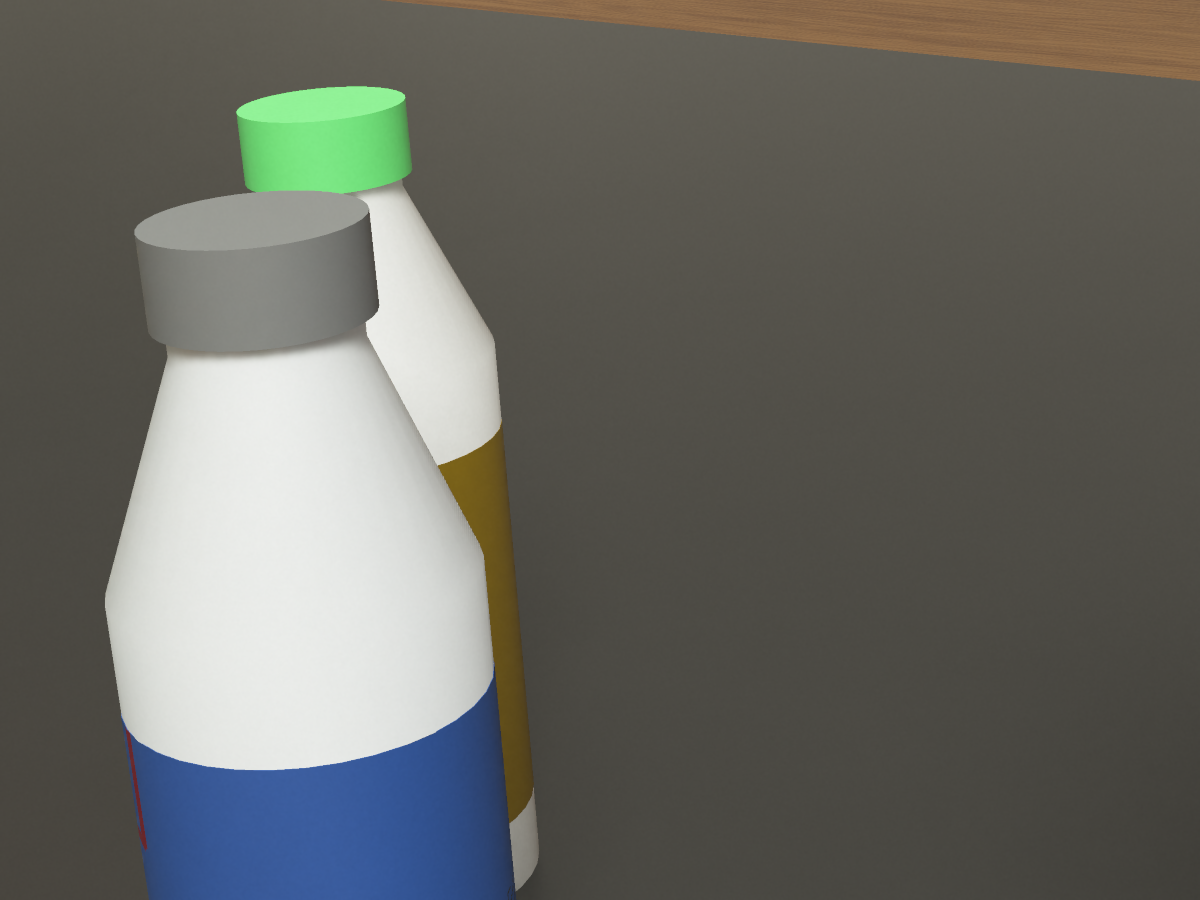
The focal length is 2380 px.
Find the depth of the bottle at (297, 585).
30 cm, roughly.

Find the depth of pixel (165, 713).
31 cm, roughly.

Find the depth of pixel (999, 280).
83 cm, roughly.

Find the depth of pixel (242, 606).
30 cm, roughly.

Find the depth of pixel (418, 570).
31 cm, roughly.

